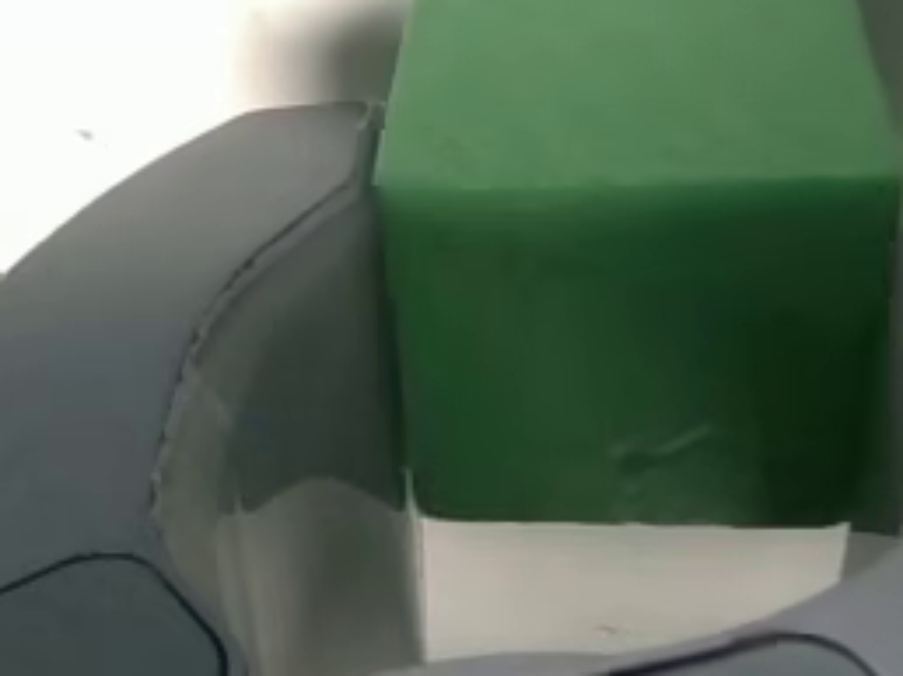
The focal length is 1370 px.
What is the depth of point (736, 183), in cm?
9.8
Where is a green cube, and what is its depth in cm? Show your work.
Position in the image: (638, 222)
Edge pixels: (379, 231), (897, 231)
Size in the image = 897 - 379 = 518 px
True size ≈ 3.8 cm
Distance from the camera = focal length * true size / size in the image = 1370 * 3.8 / 518 = 10.1 cm
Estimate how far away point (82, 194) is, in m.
0.163
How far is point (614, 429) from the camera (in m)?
0.110
